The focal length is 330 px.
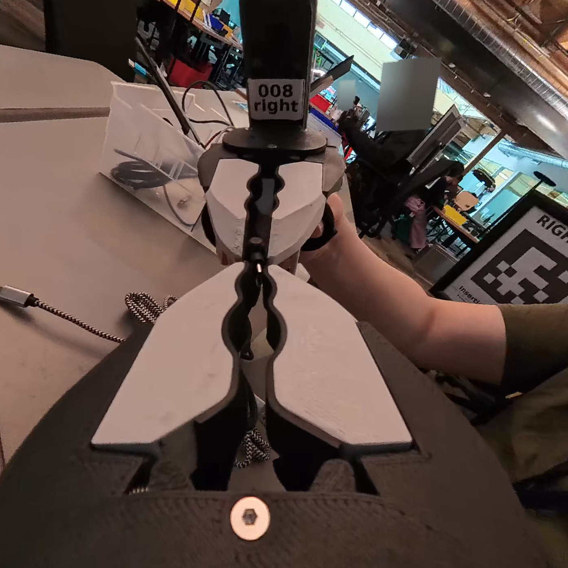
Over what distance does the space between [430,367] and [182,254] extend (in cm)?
33.9

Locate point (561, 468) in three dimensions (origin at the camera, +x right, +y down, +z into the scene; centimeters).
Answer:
(27.2, 18.4, 34.3)

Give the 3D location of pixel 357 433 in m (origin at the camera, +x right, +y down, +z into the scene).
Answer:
(0.014, 0.030, 0.066)

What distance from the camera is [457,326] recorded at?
0.41 metres

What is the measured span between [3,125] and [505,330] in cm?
61.9

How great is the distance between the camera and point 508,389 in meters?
0.44

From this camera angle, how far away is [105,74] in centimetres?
66.6

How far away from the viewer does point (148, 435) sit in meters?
0.06

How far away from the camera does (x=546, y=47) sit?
4.95m

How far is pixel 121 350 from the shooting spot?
8.2 cm

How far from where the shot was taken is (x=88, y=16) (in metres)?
0.79

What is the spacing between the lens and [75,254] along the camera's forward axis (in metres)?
0.27

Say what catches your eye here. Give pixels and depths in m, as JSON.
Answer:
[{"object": "silver plug", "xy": [12, 296], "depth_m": 0.204}]

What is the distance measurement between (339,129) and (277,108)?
2192 millimetres

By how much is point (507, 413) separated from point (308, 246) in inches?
14.86
